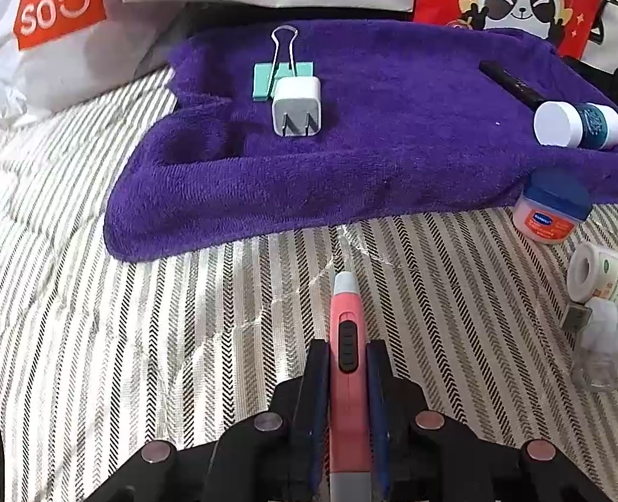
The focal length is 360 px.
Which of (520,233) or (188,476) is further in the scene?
(520,233)

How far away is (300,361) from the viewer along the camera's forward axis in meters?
0.126

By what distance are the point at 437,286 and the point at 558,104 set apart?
0.158 m

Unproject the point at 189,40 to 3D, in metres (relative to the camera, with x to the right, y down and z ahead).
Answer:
(-0.101, -0.170, 0.249)

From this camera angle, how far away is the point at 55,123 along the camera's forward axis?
25.5cm

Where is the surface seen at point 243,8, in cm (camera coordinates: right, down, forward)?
(-6.3, -21.4, 26.8)

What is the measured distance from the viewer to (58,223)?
177mm

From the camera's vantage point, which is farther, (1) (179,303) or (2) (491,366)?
(1) (179,303)

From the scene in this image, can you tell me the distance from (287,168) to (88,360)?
114 millimetres

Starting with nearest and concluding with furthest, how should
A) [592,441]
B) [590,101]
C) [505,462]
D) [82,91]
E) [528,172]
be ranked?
[505,462]
[592,441]
[528,172]
[590,101]
[82,91]

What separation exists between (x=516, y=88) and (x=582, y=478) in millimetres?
295

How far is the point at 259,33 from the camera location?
26.5 cm

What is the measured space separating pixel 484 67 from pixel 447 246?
0.226 meters

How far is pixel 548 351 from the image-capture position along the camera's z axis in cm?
12.1

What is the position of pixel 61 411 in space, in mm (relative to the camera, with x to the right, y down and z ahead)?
(-102, 63, 111)

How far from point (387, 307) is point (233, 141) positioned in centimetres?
12.2

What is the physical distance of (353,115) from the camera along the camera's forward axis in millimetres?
219

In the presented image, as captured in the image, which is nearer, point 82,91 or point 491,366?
point 491,366

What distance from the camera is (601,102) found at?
0.698 feet

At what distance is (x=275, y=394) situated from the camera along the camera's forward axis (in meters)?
0.094

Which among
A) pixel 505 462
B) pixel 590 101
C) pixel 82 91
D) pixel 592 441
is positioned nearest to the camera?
pixel 505 462

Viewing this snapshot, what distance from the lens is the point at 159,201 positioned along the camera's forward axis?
0.139 metres

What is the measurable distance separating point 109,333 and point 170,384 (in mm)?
38
